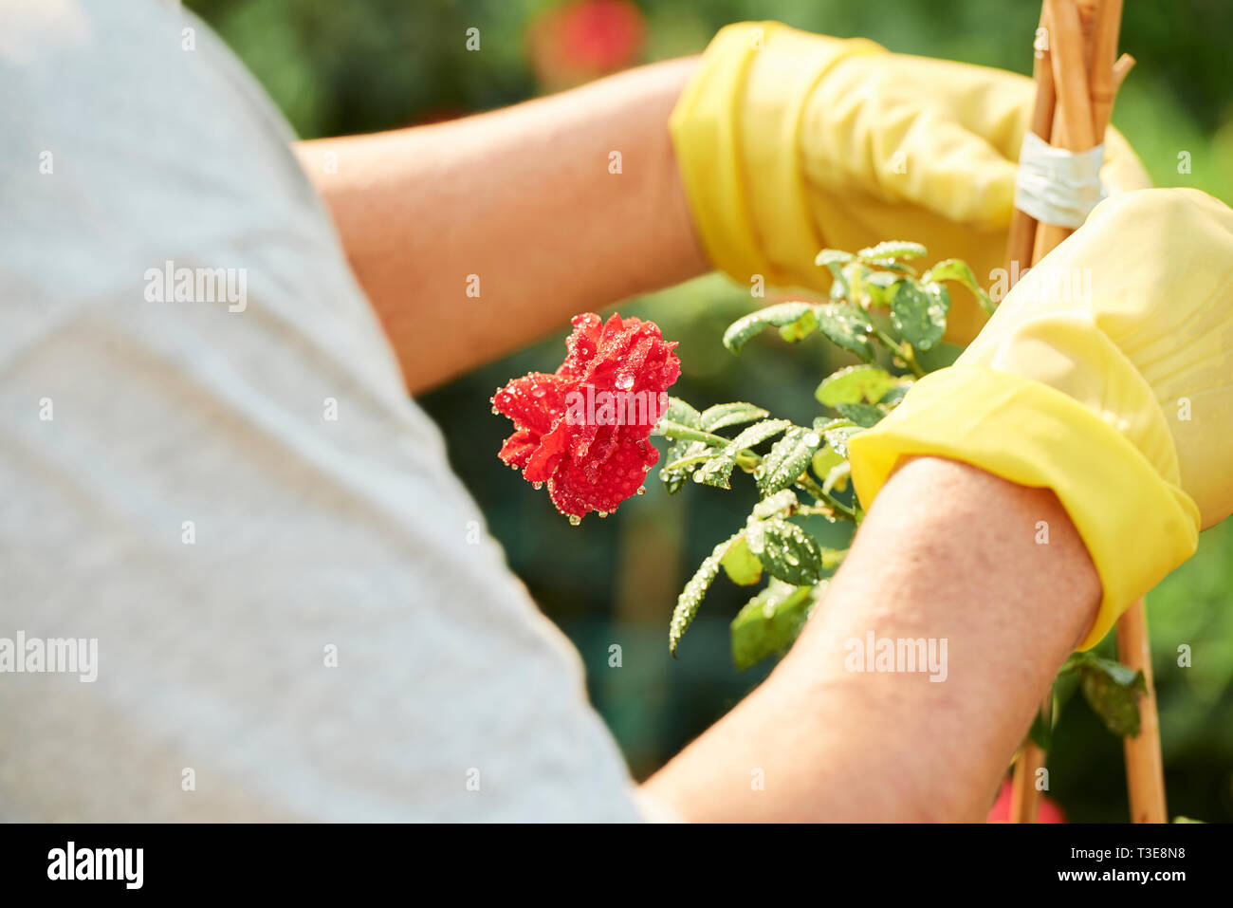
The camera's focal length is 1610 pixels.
Q1. I'm wondering whether the red rose seen at (591, 414) is less wide than 40mm.
A. No
B. Yes
A1. A.

Q2. Could a parallel gripper set to 40mm close around the yellow rubber glove seen at (855, 156)?
A. Yes
B. No
A2. B.

Q3. How far from the camera would you say the red rose seen at (591, 414) is?
A. 531mm
B. 1090mm
A3. A.

Q4. Straight-line distance, the yellow rubber glove seen at (855, 156) to the red rose seen at (591, 414)?
A. 142mm
B. 207mm
A4. B.

